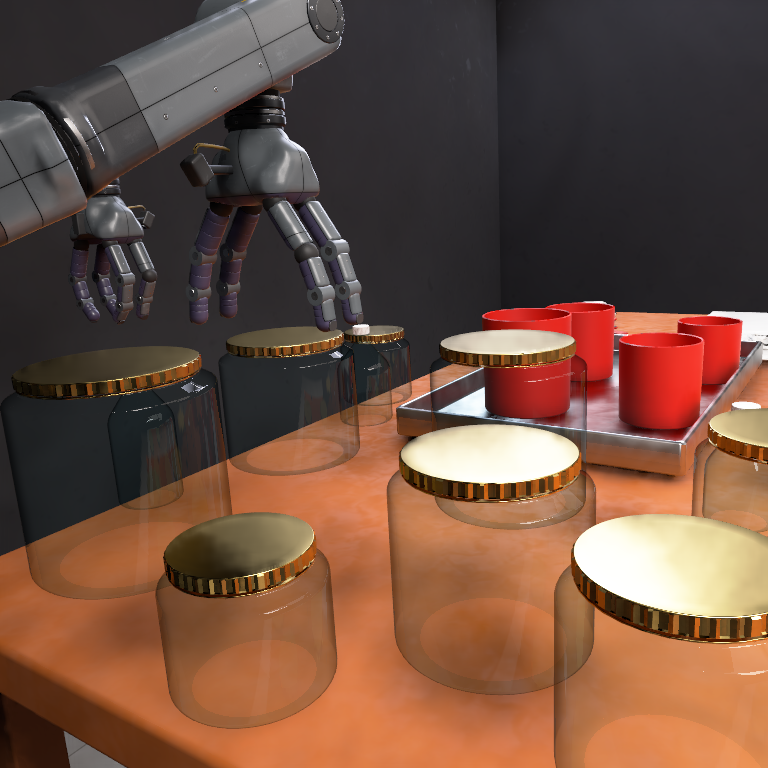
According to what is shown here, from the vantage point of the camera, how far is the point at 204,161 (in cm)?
66.0

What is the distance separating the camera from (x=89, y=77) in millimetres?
484

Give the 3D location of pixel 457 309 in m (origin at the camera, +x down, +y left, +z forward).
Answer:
(-0.344, -0.339, 3.364)

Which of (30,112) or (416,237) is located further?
(416,237)

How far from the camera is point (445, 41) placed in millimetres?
3070

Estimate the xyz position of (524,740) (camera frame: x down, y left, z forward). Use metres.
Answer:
(0.293, -0.115, 0.599)

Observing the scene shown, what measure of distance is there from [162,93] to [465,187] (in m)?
2.94

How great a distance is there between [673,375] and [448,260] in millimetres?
2076

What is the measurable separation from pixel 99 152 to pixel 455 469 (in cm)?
38.2

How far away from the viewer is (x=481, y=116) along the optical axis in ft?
11.14

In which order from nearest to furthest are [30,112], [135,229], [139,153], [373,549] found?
1. [30,112]
2. [139,153]
3. [373,549]
4. [135,229]

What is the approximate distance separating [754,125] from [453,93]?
1235 mm

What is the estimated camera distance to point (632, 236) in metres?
3.31

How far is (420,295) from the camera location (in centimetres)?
307.9

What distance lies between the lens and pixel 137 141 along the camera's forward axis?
1.667ft

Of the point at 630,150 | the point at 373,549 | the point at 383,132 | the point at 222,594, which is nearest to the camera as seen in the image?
the point at 222,594

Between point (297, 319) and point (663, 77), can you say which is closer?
point (297, 319)

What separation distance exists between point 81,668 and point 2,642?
12.1cm

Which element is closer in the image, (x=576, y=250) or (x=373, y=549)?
(x=373, y=549)

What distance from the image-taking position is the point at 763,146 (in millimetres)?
2951

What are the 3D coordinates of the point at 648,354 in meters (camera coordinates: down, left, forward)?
(-0.051, -0.459, 1.265)

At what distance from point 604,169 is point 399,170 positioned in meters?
1.05

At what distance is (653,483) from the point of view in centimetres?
111.4
